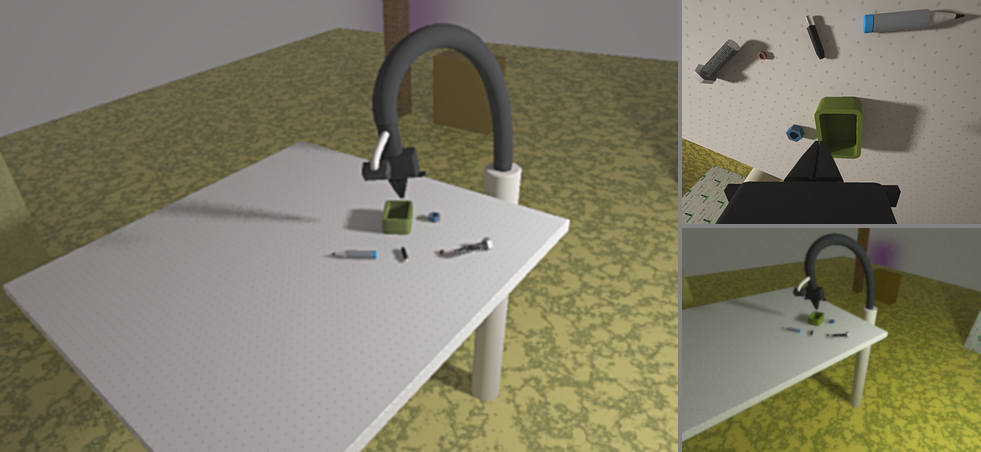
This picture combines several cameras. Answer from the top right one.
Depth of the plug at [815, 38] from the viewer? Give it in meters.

It's about 0.17 meters away.

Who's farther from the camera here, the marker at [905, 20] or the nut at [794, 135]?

The nut lies farther out.

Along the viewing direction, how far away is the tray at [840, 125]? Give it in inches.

9 inches, roughly.

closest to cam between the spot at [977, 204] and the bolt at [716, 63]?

The bolt at [716, 63], by the look of it.

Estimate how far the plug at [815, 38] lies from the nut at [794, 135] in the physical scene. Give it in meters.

Around 0.17 meters, point to point.

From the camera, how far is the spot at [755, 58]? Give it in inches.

8 inches or so.

